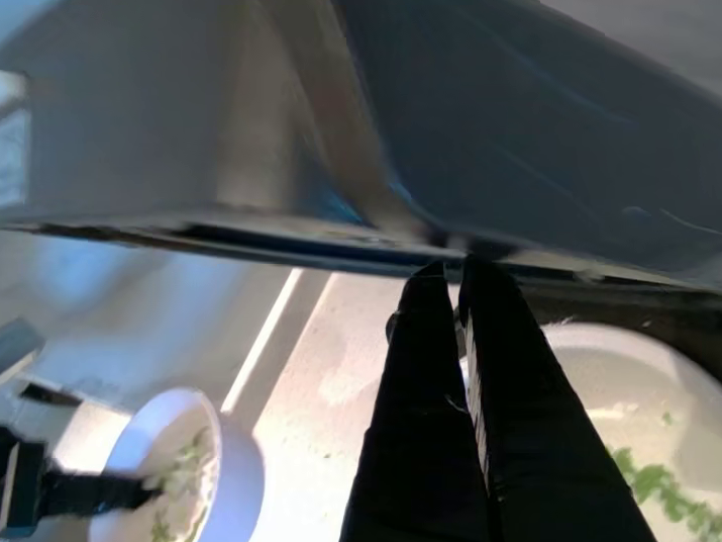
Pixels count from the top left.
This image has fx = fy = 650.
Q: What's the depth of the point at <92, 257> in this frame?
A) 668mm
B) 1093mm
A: A) 668mm
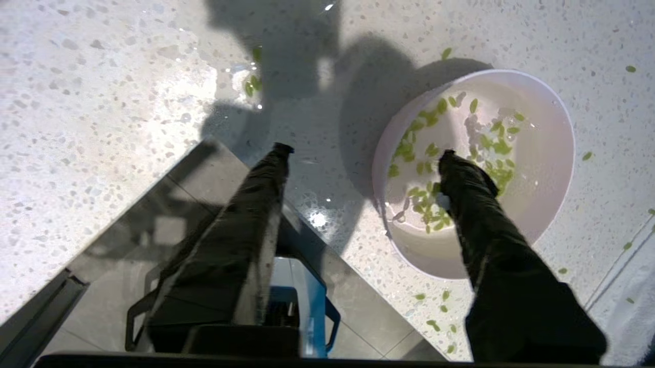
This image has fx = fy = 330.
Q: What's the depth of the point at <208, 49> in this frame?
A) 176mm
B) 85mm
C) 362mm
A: A) 176mm
